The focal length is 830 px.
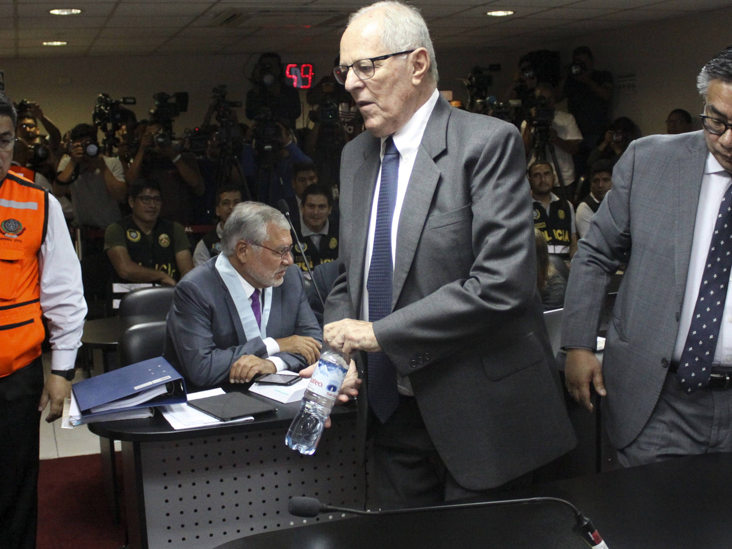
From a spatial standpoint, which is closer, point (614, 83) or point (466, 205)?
point (466, 205)

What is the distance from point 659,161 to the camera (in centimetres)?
178

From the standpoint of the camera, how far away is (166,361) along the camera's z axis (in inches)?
90.1

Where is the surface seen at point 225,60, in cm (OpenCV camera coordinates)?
(-156, -238, 936)

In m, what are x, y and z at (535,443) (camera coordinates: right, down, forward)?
(0.32, 0.32, 1.55)

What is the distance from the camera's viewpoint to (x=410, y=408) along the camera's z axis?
5.26ft

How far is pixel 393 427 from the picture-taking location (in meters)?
1.62

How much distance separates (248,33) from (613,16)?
3298 millimetres

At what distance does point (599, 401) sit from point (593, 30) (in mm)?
6423

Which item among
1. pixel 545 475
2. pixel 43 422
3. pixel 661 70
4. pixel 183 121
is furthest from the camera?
pixel 183 121

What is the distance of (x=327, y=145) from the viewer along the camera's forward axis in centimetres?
640

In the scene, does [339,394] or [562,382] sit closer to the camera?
[339,394]

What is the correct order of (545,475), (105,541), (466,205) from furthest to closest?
(105,541), (545,475), (466,205)

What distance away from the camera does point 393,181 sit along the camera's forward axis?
1.61 metres

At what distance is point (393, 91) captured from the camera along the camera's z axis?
1526mm

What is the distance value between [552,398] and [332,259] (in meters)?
3.73

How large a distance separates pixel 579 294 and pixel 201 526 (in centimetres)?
120

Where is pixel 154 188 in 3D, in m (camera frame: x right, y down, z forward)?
(-1.35, -0.55, 5.37)

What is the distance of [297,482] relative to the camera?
2337 mm

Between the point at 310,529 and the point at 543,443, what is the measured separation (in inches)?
18.9

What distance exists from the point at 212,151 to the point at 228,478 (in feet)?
13.6

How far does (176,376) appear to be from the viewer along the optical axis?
214 cm

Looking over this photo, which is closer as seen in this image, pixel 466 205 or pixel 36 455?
pixel 466 205
